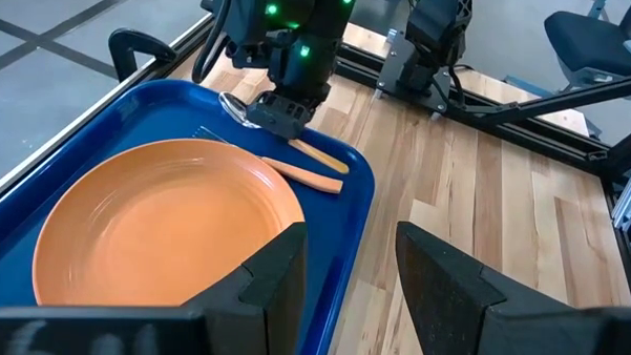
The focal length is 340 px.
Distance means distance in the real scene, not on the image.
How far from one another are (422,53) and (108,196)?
0.482m

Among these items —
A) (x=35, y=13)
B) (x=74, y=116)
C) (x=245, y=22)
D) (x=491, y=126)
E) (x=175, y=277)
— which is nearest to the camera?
(x=245, y=22)

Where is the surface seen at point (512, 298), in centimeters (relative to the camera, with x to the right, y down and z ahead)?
(3.6, 2.2, 6.0)

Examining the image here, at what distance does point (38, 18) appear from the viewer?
75.67 inches

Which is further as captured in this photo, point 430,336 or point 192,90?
point 192,90

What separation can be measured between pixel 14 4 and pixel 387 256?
258.2cm

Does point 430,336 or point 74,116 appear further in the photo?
point 74,116

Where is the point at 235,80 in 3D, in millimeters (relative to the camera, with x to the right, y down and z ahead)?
(-129, -157, 554)

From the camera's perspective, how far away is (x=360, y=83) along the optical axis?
2.013 feet

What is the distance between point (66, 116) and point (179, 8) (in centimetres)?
109.3

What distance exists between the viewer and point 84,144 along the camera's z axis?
1.340 ft

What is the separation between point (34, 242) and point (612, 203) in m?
0.807

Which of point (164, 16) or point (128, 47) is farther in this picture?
point (164, 16)

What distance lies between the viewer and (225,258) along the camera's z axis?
36.8 cm

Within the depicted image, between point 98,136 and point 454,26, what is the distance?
489 mm

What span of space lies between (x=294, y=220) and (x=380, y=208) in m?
0.133

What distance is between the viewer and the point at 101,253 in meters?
0.344

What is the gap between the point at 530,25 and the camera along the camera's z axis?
7.812ft

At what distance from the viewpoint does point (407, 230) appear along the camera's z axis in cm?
9.8

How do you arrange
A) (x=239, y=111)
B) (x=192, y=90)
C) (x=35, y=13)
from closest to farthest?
(x=239, y=111)
(x=192, y=90)
(x=35, y=13)

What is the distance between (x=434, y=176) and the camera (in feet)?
1.671

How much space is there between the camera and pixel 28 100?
157.2 cm

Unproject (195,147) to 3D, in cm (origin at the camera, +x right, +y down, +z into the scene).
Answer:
(-14.6, -3.6, 41.9)
